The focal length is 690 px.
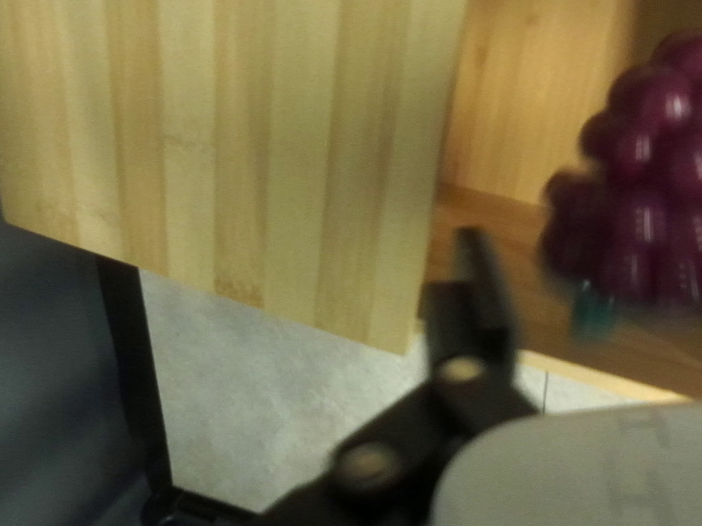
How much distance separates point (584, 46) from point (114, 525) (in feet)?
2.111

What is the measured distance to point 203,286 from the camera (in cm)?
27.3

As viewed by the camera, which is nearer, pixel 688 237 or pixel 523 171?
pixel 688 237

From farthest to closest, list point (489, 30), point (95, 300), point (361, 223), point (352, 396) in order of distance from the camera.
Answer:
point (95, 300) → point (352, 396) → point (489, 30) → point (361, 223)

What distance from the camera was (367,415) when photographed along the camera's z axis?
48.3 cm

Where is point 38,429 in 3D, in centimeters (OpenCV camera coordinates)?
(-27.2, 14.6, 61.4)

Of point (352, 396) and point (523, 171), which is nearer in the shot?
point (523, 171)

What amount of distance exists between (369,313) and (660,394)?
101 mm

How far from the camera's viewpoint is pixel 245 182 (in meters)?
0.245

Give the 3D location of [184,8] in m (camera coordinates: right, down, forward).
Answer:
(-0.055, -0.084, 0.227)

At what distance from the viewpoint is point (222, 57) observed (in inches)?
8.97

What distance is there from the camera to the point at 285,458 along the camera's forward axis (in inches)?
21.07

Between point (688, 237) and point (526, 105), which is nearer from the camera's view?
point (688, 237)

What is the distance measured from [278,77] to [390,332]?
0.095 metres

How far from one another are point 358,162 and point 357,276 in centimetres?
4.1

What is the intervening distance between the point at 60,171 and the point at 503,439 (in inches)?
9.72

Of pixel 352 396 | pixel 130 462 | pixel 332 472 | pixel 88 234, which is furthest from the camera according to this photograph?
pixel 130 462

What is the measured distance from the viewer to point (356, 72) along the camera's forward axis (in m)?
0.211

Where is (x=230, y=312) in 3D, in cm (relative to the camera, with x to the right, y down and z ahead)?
(-8.6, 3.5, 49.9)

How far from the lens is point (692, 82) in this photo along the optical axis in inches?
5.38

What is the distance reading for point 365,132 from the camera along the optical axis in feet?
0.713

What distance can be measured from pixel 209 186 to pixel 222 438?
0.351 m

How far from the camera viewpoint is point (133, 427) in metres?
0.696
